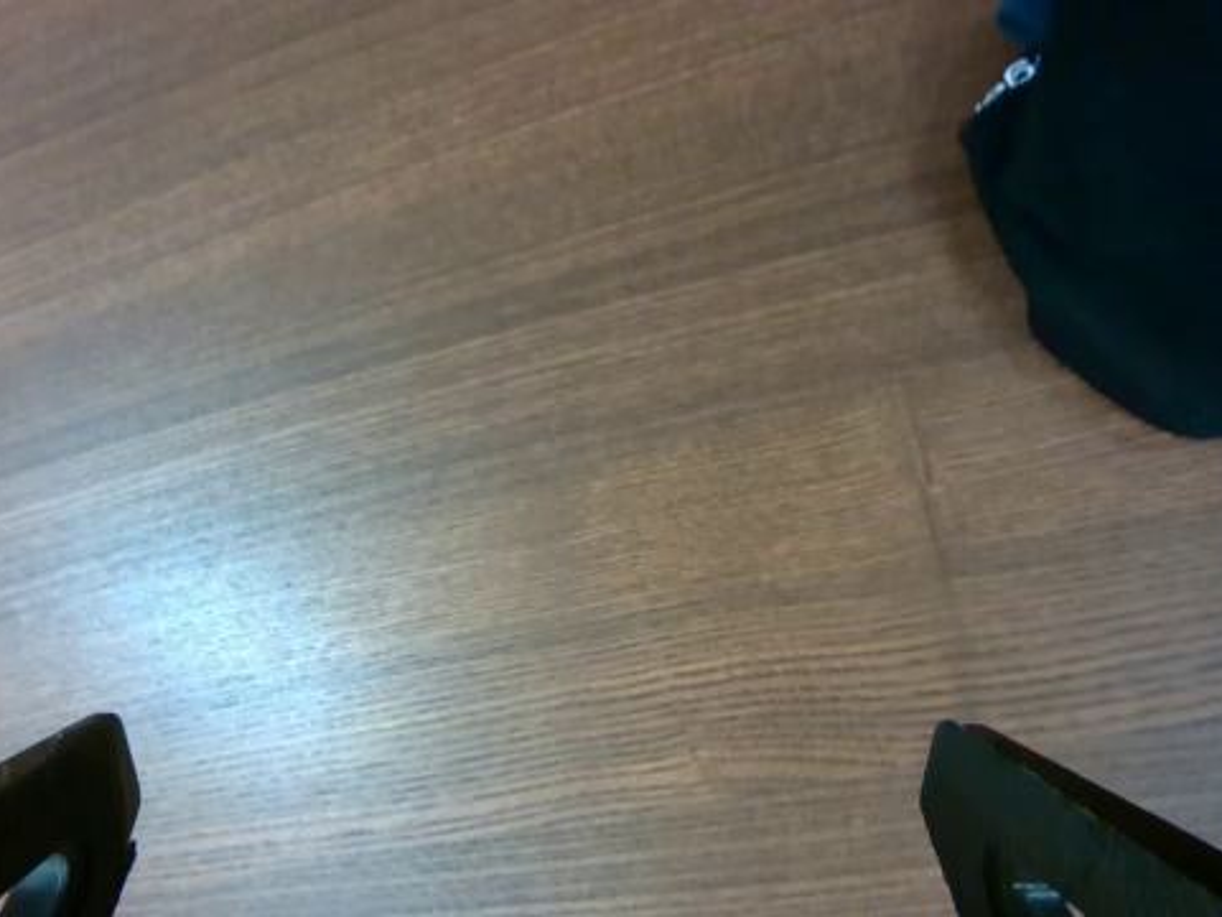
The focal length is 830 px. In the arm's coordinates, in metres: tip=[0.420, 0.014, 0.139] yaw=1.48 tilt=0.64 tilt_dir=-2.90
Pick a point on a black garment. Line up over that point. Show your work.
Black garment: pixel (1169, 156)
Where the gripper would land: (670, 662)
Gap right in the image ~ 0.127 m
Gap up in the image ~ 0.125 m
Image right, in the arm's axes = (cos(yaw), sin(yaw)) = (cos(1.48), sin(1.48)) = (0.091, 0.996)
Image up, in the arm's axes = (-sin(yaw), cos(yaw)) = (-0.996, 0.091)
Move = gap right * image right + gap up * image up = 0.127 * (0.091, 0.996) + 0.125 * (-0.996, 0.091) = (-0.113, 0.138) m
New position = tip + move = (0.420, 0.014) + (-0.113, 0.138) = (0.307, 0.152) m
Distance to move = sqrt((-0.113)**2 + 0.138**2) = 0.178 m
Already lined up (within 0.02 m)? 0.178 >= 0.02, so no
